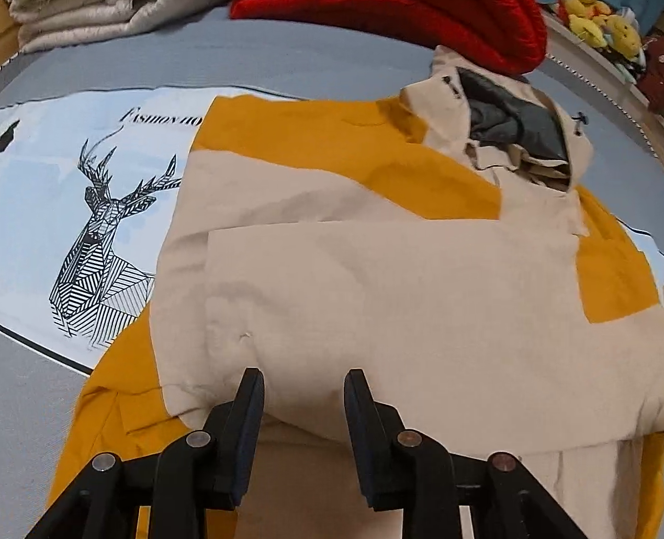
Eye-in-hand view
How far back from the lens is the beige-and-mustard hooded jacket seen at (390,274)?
approx. 195 mm
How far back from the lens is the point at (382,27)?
approx. 425 mm
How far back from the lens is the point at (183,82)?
approx. 305 mm
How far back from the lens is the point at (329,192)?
approx. 207 mm
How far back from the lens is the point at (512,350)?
approx. 195 mm
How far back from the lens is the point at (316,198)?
approx. 204 mm
